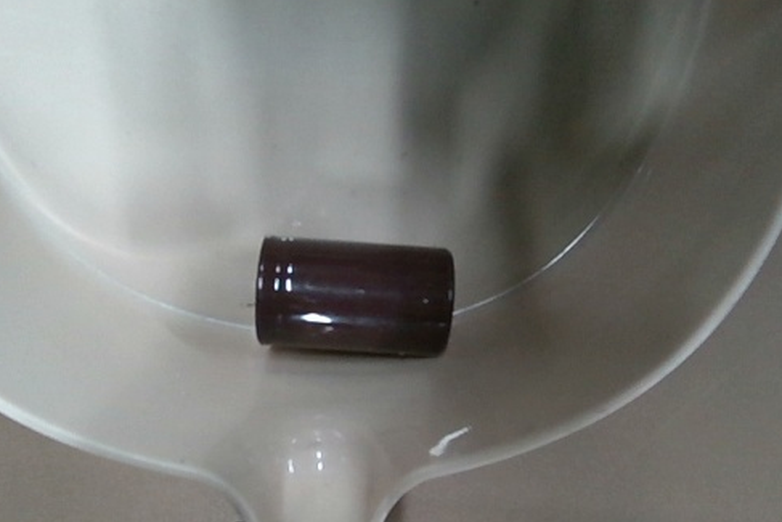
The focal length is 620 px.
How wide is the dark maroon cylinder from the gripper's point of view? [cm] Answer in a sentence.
The estimated width of the dark maroon cylinder is 3.0 cm.
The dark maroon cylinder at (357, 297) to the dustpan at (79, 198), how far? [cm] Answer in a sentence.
As the crow flies, the dark maroon cylinder to the dustpan is 8.4 cm.
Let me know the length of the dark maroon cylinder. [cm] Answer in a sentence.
Lengthwise, the dark maroon cylinder comes in at around 5.1 cm.
